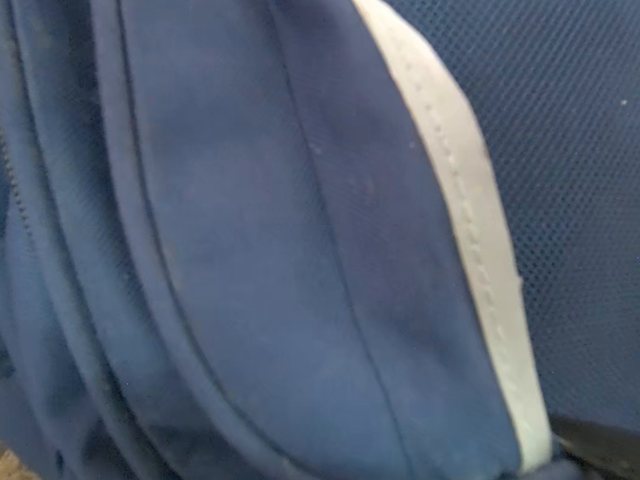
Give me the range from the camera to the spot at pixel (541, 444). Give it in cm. 7.4 cm
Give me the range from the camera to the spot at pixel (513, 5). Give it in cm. 9.8 cm
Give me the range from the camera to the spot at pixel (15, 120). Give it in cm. 7.4 cm
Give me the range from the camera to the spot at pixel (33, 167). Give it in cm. 7.4 cm
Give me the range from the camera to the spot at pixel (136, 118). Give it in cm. 6.9 cm
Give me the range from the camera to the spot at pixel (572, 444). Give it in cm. 7.6 cm
